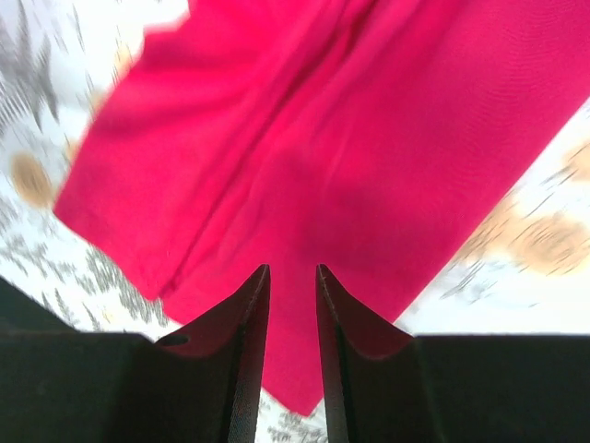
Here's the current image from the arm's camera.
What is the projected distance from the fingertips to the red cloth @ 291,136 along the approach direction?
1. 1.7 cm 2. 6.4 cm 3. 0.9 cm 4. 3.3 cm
2
